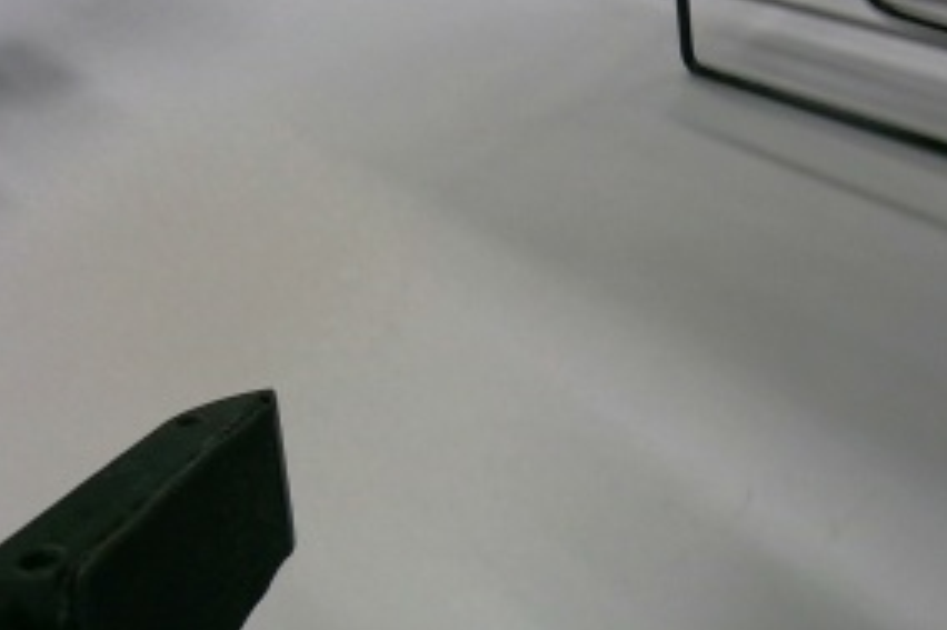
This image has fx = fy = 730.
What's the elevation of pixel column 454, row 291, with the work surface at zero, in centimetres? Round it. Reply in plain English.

It's 0 cm up.

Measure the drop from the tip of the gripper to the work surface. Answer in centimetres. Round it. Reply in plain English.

The drop is 5 cm.

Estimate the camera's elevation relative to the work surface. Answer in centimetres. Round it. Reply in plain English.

It's 15 cm up.

